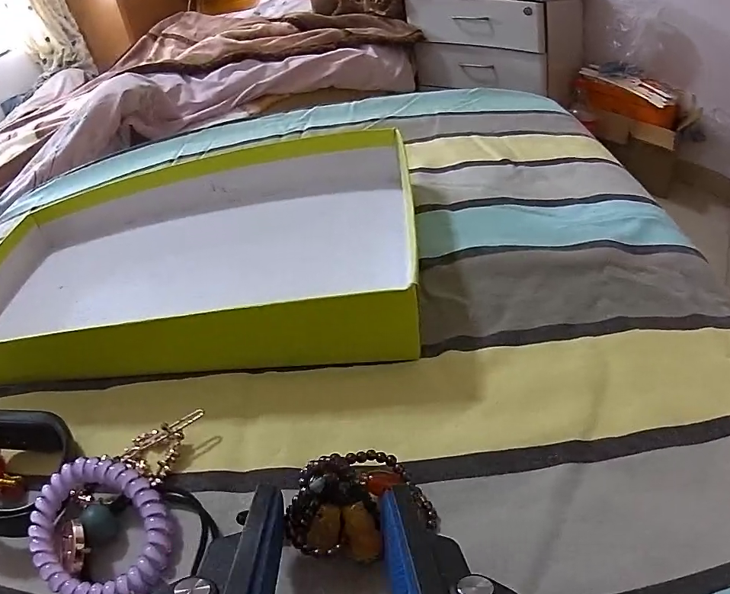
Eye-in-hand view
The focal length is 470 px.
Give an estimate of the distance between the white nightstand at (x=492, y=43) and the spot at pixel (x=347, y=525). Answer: 125.3 cm
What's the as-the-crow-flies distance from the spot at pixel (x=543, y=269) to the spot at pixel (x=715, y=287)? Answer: 9.1 cm
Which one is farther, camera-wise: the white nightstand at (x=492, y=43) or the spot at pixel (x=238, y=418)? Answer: the white nightstand at (x=492, y=43)
